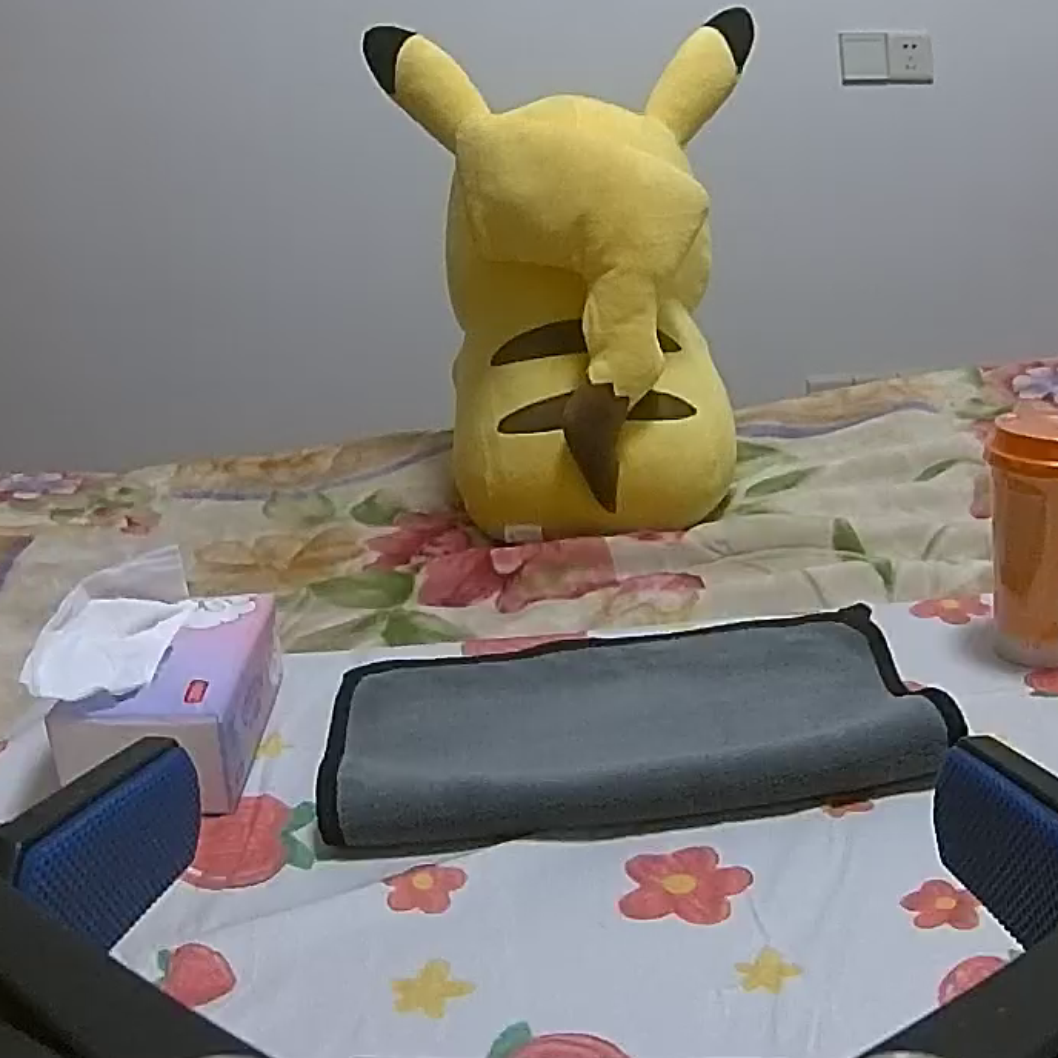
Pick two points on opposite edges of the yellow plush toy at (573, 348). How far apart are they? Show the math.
Real span ≈ 35.3 cm
Edges: (561, 96), (583, 533)
Span in pixels = √((583 - 561)² + (533 - 96)²) = 438 px
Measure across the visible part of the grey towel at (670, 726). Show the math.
Real span ≈ 29.6 cm
Edges: (322, 767), (945, 695)
Span in pixels = √((945 - 322)² + (767 - 695)²) = 627 px
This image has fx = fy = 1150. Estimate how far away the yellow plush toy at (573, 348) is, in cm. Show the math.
Distance = focal length × real span / span in pixels = 1150 × 35.3 / 438 = 92.7 cm
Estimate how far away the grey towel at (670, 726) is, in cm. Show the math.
Distance = focal length × real span / span in pixels = 1150 × 29.6 / 627 = 54.3 cm
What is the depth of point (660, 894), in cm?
44.8
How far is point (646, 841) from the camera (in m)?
0.485
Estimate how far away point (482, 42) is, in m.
1.784
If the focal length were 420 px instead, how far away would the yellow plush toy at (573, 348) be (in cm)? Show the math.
Distance = focal length × real span / span in pixels = 420 × 35.3 / 438 = 33.8 cm
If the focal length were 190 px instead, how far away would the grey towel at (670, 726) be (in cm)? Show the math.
Distance = focal length × real span / span in pixels = 190 × 29.6 / 627 = 9.0 cm
